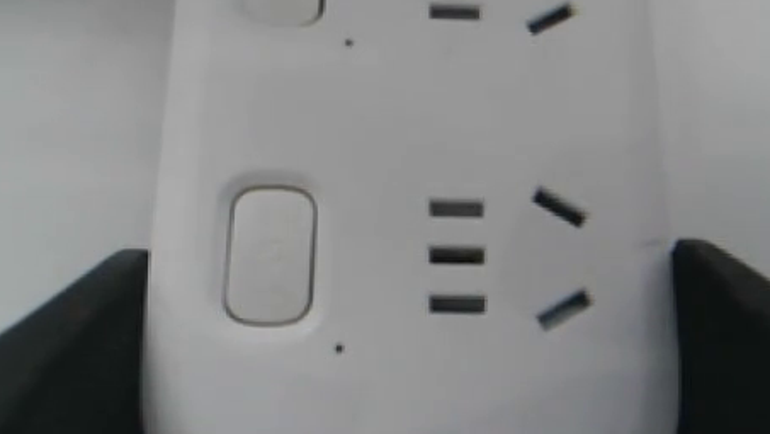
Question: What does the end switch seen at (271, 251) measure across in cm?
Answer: Looks like 1.1 cm.

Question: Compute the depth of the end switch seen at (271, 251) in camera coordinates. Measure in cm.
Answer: I'd say 10.7 cm.

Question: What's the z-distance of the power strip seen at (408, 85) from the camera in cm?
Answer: About 11.4 cm.

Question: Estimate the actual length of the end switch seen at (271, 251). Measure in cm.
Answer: That's around 1.7 cm.

